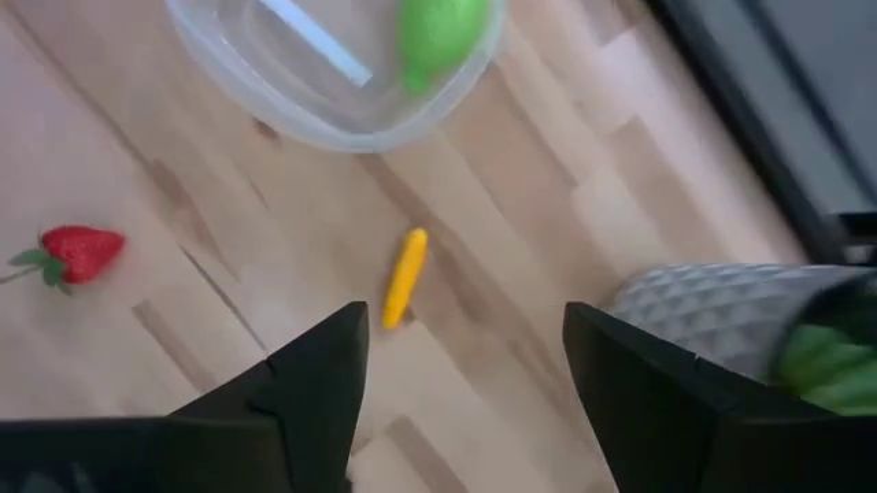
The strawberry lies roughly 238 mm from the fingertips.
